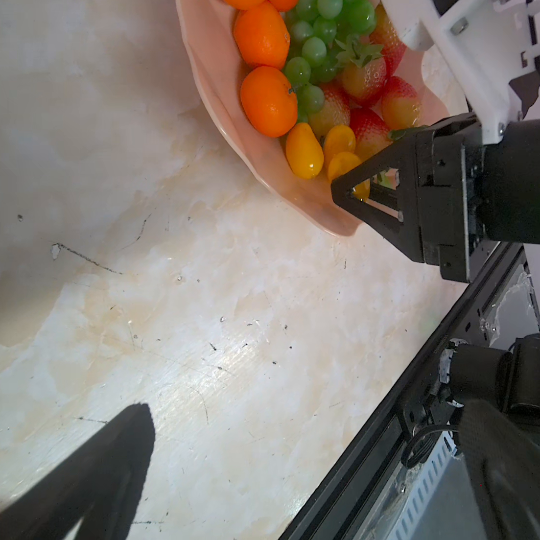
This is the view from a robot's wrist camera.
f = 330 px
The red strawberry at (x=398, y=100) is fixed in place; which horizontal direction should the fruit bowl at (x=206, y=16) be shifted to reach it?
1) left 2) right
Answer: 2)
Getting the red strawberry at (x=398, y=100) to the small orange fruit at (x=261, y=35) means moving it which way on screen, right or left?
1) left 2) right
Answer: 1)
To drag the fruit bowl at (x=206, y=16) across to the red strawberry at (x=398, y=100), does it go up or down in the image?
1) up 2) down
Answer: 2)
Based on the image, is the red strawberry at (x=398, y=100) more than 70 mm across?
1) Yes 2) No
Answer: 2)
